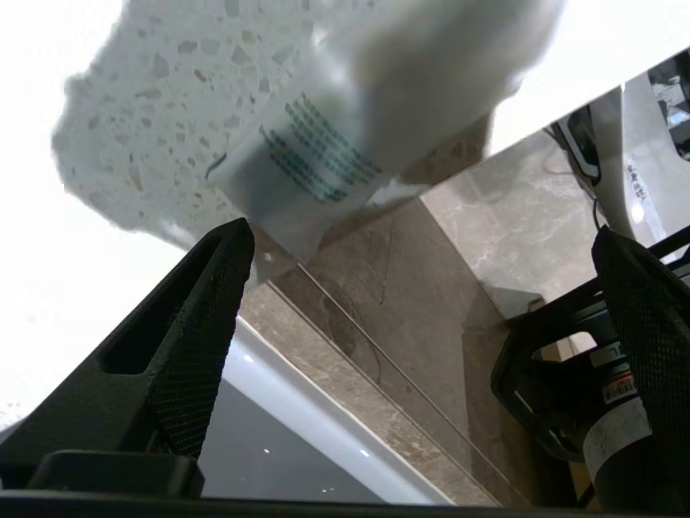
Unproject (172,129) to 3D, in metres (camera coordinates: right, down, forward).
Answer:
(-0.044, -0.033, 0.125)

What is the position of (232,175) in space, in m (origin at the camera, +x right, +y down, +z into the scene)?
(-0.026, -0.020, 0.113)

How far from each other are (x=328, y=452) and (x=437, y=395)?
0.204m

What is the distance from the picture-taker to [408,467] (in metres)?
0.715

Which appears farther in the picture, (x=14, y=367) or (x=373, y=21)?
(x=14, y=367)

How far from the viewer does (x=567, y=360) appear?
0.808 ft

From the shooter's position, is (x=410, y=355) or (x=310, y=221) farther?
(x=410, y=355)

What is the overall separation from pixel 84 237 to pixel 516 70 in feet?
0.436

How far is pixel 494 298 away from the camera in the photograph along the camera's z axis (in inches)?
53.47

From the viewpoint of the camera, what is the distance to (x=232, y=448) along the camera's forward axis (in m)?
0.676

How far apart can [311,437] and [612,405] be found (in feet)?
1.625

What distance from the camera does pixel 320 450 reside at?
672 mm

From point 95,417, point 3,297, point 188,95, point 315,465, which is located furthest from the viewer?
point 315,465

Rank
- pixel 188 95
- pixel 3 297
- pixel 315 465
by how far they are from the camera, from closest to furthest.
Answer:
1. pixel 188 95
2. pixel 3 297
3. pixel 315 465

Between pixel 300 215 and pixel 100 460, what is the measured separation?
0.229ft

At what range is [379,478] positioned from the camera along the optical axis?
2.284ft

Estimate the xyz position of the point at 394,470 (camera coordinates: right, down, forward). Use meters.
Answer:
(0.076, 0.316, 0.691)

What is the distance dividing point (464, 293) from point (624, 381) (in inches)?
37.10

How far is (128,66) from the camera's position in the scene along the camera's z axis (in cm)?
11.7

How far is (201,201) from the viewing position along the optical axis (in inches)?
5.42

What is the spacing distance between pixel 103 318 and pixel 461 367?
0.824 metres

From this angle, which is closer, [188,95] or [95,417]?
[95,417]

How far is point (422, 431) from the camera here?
674 millimetres
